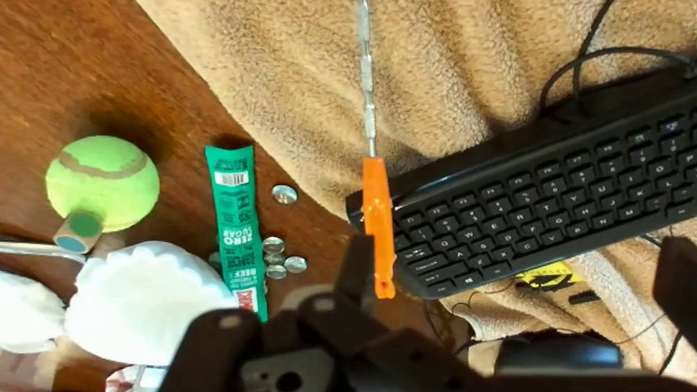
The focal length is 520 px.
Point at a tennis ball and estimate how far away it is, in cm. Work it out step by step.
Location: (106, 187)
Edges: (92, 212), (119, 138)
Apparent span = √((119 − 92)² + (212 − 138)²) = 79 px
Actual span ≈ 5.0 cm
Distance from the camera = focal length × actual span / apparent span = 520 × 5.0 / 79 = 32.9 cm
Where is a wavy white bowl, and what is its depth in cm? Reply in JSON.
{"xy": [145, 305], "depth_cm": 42.9}
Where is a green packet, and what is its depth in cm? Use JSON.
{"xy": [240, 232], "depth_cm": 40.9}
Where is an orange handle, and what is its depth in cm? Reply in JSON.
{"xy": [379, 222], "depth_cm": 31.9}
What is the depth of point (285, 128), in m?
0.344
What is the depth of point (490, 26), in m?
0.289
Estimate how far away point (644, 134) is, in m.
0.313
